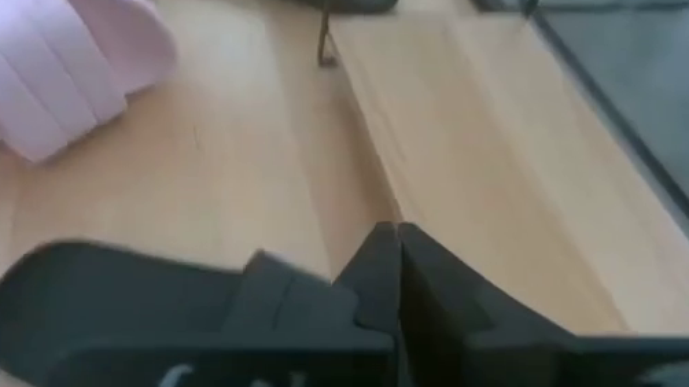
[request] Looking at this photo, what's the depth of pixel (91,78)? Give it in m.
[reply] 0.288 metres
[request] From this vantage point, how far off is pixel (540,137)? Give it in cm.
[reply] 33.4 centimetres
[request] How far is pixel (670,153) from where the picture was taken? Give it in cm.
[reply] 166.3 centimetres
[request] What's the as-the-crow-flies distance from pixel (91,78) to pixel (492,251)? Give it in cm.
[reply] 27.5 centimetres
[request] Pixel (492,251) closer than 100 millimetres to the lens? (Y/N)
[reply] N
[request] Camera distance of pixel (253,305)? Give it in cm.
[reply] 21.1 centimetres
